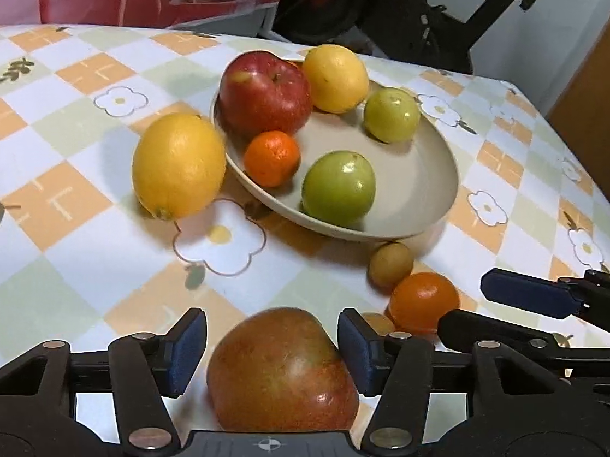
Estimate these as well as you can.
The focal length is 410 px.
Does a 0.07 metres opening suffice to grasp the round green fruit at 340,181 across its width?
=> yes
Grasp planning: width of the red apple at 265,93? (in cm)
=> Looks like 6.1 centimetres.
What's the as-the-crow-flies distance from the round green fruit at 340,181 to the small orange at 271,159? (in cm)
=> Approximately 4.6 centimetres.
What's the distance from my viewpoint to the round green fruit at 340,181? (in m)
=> 0.238 metres.
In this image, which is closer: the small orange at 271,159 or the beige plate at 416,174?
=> That would be the small orange.
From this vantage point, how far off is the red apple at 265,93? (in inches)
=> Depth: 10.1 inches.
